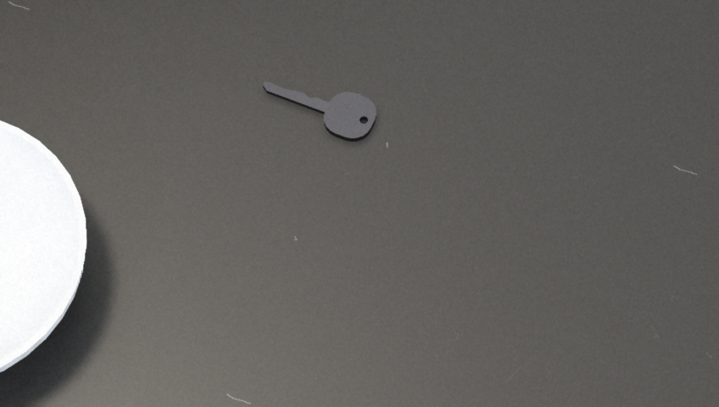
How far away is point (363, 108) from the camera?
1.001 metres

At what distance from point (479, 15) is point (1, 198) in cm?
24.6

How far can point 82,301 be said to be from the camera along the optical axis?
3.159ft

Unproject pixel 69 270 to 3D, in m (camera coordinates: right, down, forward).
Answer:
(-0.130, 0.030, 0.946)

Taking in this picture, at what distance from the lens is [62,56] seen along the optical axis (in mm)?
1021

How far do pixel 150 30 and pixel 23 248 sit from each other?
130 mm

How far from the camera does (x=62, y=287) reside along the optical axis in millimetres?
946

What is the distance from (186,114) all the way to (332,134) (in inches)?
2.78

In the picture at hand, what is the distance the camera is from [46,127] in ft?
3.292

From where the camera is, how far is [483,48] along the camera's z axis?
1019 mm

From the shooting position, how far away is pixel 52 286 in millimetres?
953

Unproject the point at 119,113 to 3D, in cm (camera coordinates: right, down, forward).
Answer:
(-11.5, -4.3, 100.6)

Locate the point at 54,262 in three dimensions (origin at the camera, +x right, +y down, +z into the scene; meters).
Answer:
(-0.138, 0.027, 0.958)

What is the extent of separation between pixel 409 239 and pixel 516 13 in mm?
132

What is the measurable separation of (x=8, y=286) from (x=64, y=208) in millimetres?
44

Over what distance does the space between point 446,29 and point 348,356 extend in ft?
0.581

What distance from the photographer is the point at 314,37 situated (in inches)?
40.27

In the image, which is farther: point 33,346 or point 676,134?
point 676,134

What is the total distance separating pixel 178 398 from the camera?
941mm
